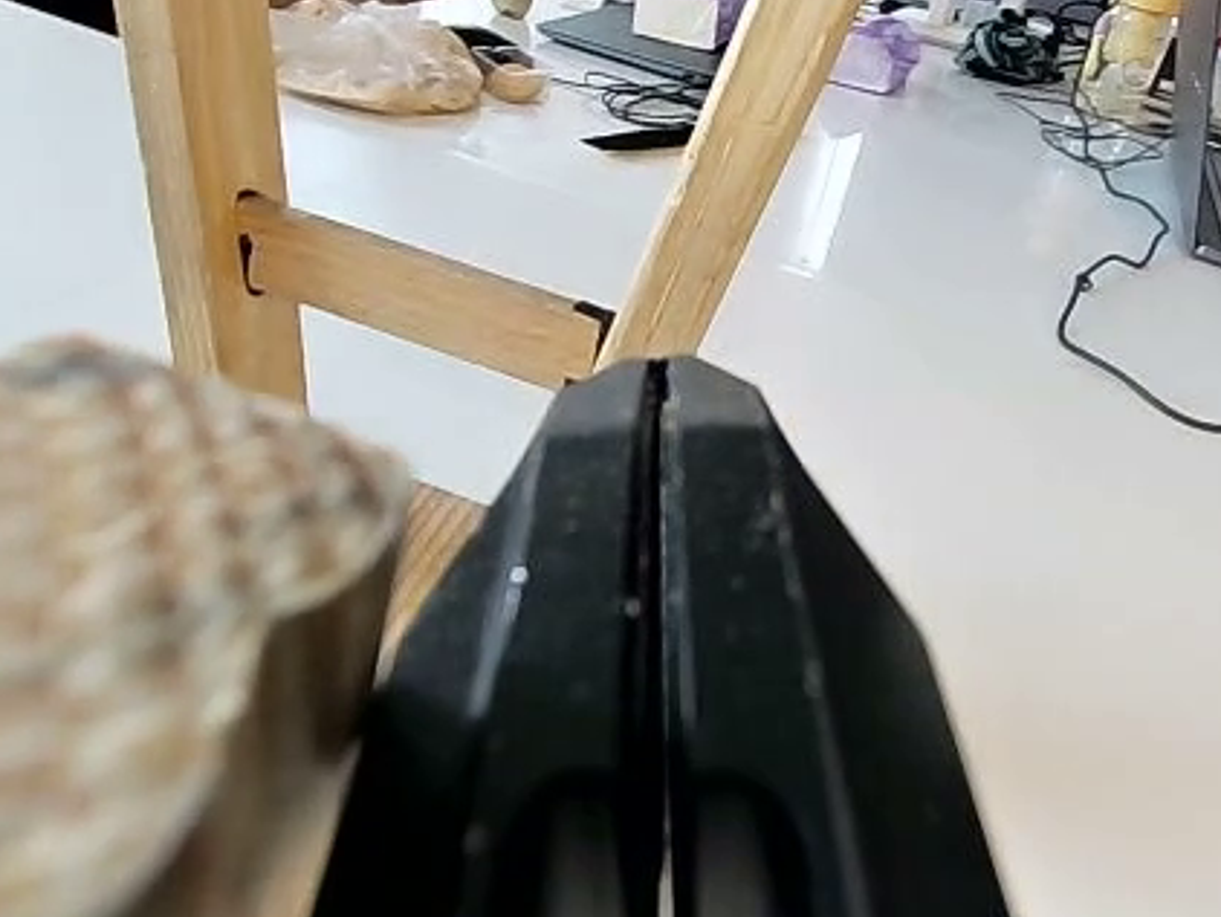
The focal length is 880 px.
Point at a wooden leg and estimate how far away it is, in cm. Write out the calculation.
Pixel: (672, 290)
Edge pixels: (691, 145), (776, 183)
Span in the image = √((776 − 691)² + (183 − 145)²) = 93 px
Physical span ≈ 1.8 cm
Distance = focal length × physical span ÷ span in the image = 880 × 1.8 ÷ 93 = 17.0 cm
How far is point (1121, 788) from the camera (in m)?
0.28
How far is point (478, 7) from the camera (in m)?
0.98
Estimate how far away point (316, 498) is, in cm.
7.1
